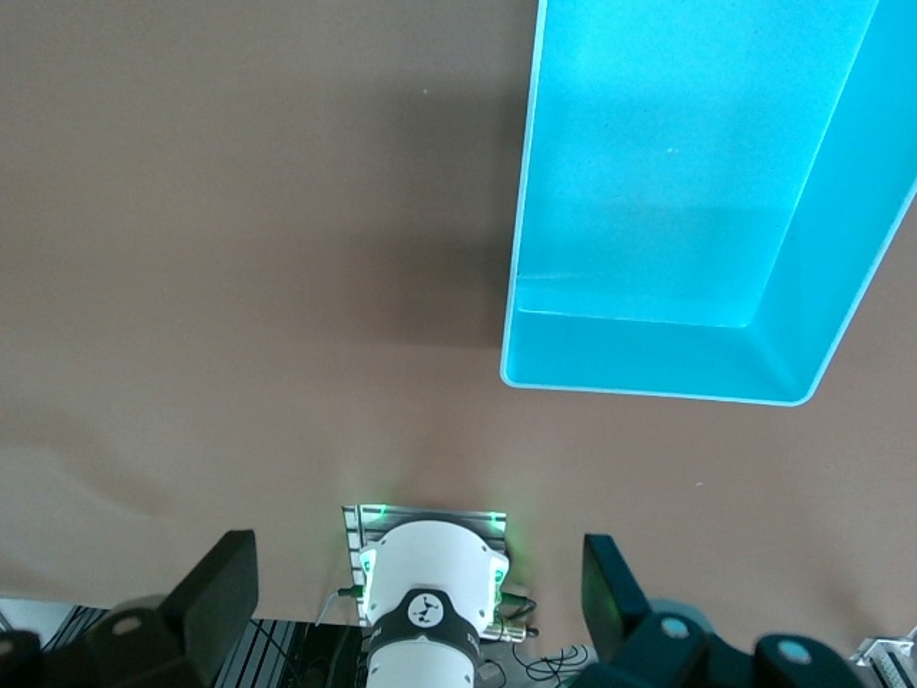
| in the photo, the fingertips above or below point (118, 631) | above |
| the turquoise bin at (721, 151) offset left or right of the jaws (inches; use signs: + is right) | +8 |
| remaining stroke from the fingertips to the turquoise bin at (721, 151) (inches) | 11 |
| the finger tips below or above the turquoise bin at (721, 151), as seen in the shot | below |
